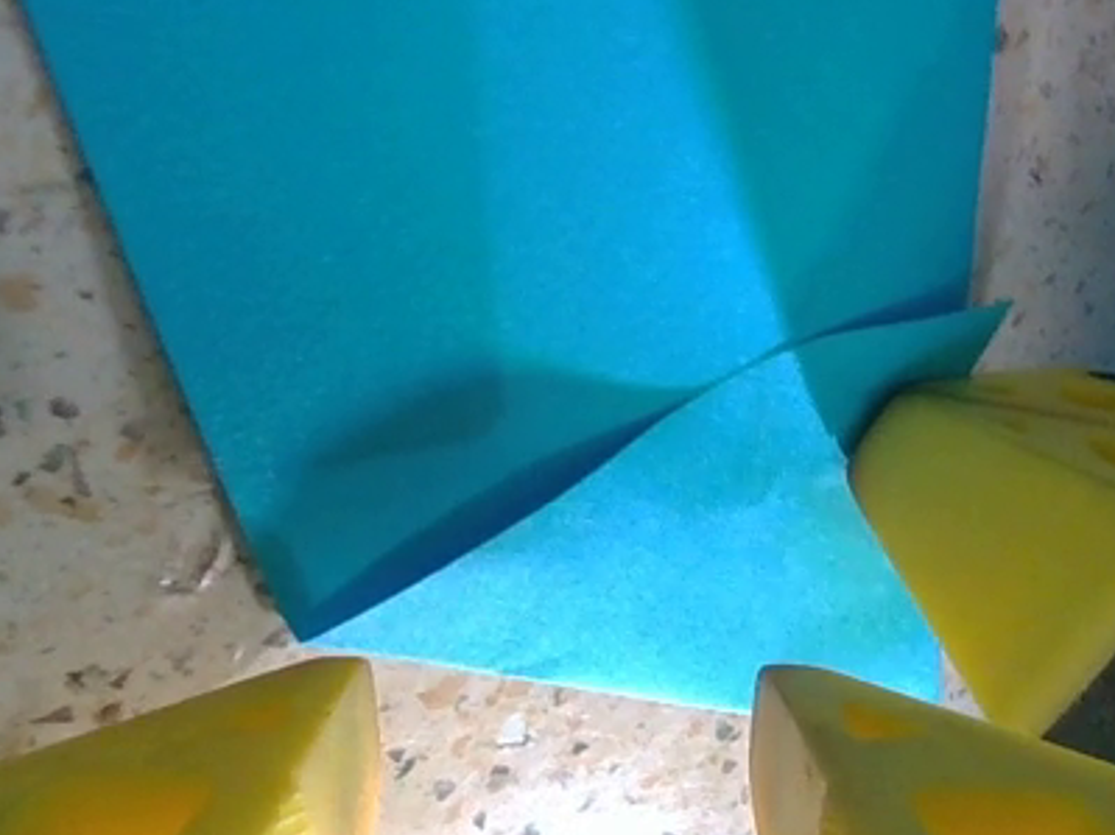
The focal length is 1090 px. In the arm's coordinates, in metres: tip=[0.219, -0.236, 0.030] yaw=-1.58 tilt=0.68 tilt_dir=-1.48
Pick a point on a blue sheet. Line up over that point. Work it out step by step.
Blue sheet: at (512, 15)
Where the gripper would land: (436, 605)
Gap right in the image: about 0.010 m
Gap up in the image: about 0.056 m
Image right, in the arm's axes = (cos(yaw), sin(yaw)) = (cos(-1.58), sin(-1.58)) = (-0.009, -1.000)
Image up, in the arm's axes = (-sin(yaw), cos(yaw)) = (1.000, -0.009)
Move = gap right * image right + gap up * image up = 0.010 * (-0.009, -1.000) + 0.056 * (1.000, -0.009) = (0.056, -0.011) m
New position = tip + move = (0.219, -0.236) + (0.056, -0.011) = (0.275, -0.247) m
Length of the move = sqrt(0.056^2 + (-0.011)^2) = 0.057 m
Lined up before the move (within 0.02 m)? 0.057 >= 0.02, so no
